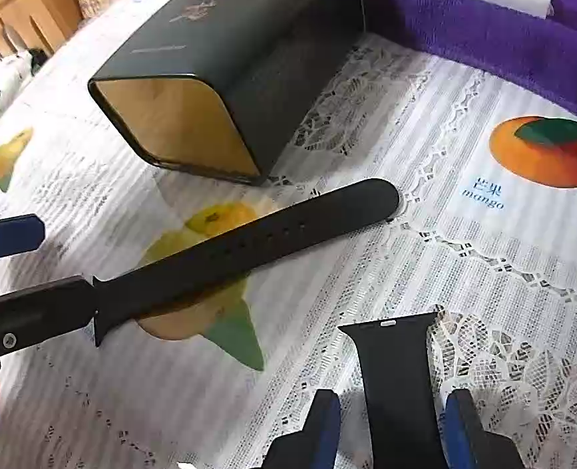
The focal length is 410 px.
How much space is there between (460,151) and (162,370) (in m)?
0.147

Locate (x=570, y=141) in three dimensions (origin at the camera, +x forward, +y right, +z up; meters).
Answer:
(0.147, 0.120, 0.046)

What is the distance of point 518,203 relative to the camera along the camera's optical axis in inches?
5.50

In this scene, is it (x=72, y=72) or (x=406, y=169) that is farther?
(x=72, y=72)

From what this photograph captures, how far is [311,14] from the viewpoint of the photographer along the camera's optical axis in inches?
6.17

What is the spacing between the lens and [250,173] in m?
0.171

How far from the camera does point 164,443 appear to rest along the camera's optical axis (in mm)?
130

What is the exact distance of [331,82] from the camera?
7.83 inches

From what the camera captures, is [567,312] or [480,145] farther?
[480,145]

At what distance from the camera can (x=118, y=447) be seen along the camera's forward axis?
0.135 metres

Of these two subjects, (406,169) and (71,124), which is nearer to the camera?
(406,169)

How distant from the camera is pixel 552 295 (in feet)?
0.390

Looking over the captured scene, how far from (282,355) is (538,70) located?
0.167 meters

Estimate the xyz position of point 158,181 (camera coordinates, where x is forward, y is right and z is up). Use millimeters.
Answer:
(198, -66, 28)

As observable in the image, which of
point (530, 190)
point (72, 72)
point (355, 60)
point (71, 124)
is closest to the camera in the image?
point (530, 190)

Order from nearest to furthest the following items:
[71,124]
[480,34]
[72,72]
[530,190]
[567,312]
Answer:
[567,312], [530,190], [480,34], [71,124], [72,72]

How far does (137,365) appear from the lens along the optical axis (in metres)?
0.149

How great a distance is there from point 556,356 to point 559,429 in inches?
0.98

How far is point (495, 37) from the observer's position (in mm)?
159

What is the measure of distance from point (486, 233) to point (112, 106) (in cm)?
16.5

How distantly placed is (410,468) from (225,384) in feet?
0.224

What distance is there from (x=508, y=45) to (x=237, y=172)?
136 mm

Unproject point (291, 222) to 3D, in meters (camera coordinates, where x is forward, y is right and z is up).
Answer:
(0.160, 0.001, 0.005)
